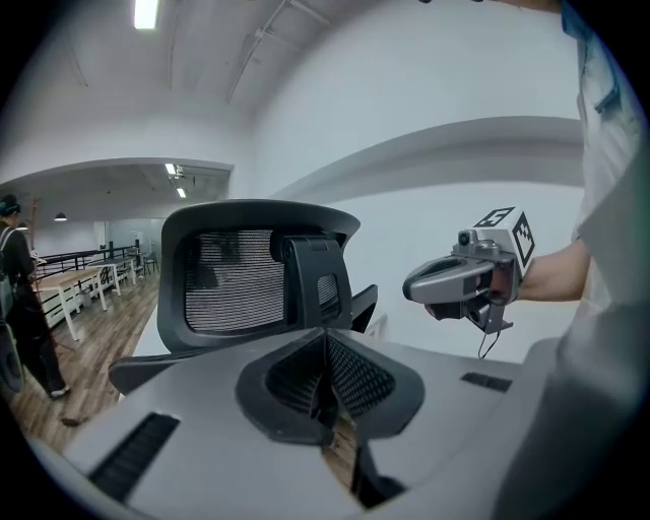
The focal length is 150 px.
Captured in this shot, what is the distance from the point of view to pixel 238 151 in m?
1.53

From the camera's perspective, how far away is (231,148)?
1.48 meters

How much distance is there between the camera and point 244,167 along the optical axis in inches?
63.11

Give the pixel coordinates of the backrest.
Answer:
(248, 280)
